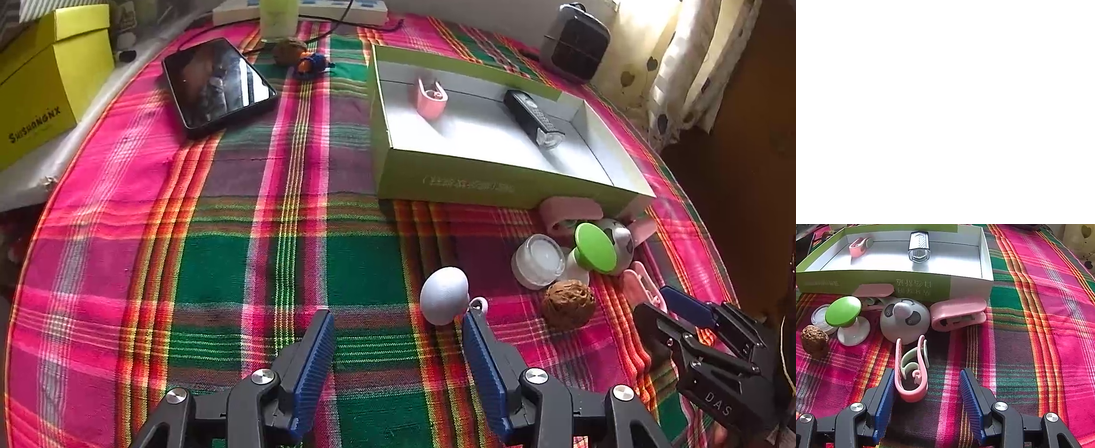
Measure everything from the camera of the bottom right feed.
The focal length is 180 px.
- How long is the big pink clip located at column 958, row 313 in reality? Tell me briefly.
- Around 1.8 inches, longest side.
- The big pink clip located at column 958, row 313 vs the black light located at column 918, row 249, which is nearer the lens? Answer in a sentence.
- Pretty sure it's the big pink clip.
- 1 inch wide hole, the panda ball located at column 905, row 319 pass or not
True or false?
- false
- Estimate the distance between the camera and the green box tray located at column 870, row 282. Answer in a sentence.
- It's about 6.5 inches away.
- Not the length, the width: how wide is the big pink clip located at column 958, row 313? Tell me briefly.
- roughly 1.0 inches
